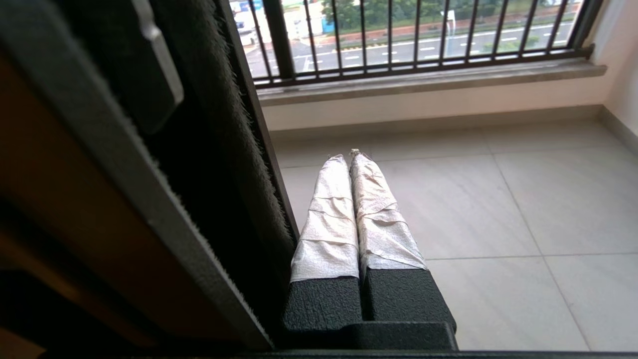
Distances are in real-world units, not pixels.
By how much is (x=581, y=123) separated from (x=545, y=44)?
46.7 centimetres

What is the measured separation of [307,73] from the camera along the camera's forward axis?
1.726 m

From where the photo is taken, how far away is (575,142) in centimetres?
158.6

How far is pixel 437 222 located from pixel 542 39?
42.56 inches

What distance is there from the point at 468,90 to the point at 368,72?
51.9 centimetres

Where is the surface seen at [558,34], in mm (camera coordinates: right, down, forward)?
(1179, -755, 1566)

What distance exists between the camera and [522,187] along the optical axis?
1.432 meters

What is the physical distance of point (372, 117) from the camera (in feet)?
5.830

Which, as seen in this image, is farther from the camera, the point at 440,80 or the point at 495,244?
the point at 440,80

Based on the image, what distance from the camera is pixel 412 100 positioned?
169.2 centimetres

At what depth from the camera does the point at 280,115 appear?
1.790 meters

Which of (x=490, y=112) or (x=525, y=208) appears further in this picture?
(x=490, y=112)

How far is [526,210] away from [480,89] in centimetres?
66.0

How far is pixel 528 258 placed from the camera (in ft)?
3.928

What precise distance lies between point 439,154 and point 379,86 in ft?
1.524

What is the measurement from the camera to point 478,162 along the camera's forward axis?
1.573 meters

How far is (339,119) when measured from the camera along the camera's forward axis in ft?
5.889

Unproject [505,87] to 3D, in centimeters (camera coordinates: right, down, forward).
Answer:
(94.3, -50.6, 162.1)

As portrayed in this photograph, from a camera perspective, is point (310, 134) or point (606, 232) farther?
point (310, 134)

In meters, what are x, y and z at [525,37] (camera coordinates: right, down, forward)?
(1.004, -0.727, 1.547)

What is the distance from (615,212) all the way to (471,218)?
0.561 meters
